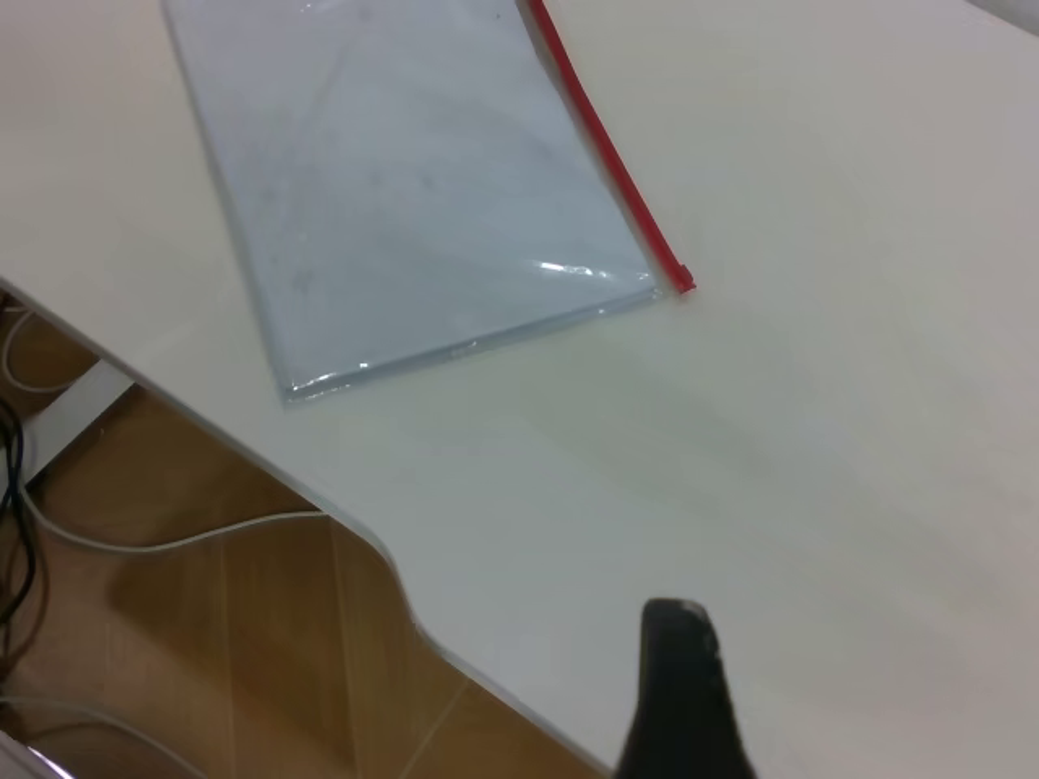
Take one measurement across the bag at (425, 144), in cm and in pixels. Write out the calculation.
Physical size ~ 23.1 cm
Edge pixels: (224, 206), (585, 96)
Apparent size = sqrt((585 - 224)**2 + (206 - 96)**2) = 377 px
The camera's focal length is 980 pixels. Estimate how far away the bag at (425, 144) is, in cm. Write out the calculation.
Distance = focal length * physical size / apparent size = 980 * 23.1 / 377 = 60.0 cm
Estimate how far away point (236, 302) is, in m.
0.535
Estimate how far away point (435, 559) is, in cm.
47.7
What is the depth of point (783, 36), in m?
0.668
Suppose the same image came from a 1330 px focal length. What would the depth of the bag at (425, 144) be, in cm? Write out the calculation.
Distance = focal length * physical size / apparent size = 1330 * 23.1 / 377 = 81.5 cm
